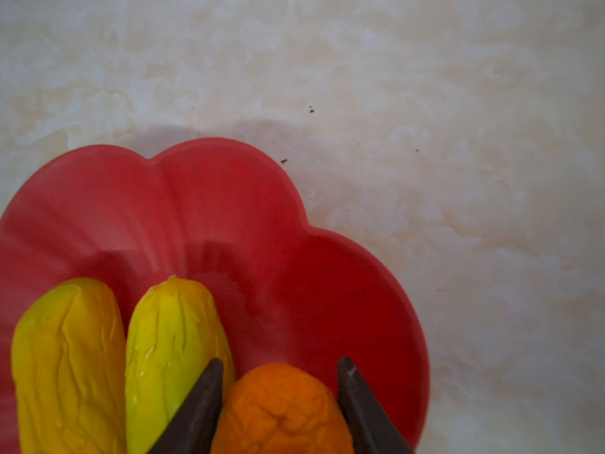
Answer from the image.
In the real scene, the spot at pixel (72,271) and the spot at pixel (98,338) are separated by five centimetres, point to point.
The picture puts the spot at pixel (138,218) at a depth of fourteen centimetres.
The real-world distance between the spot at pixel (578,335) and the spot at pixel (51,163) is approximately twenty-nine centimetres.
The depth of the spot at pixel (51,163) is twelve centimetres.
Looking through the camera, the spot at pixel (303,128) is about eighteen centimetres away.
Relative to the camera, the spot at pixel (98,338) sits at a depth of twelve centimetres.
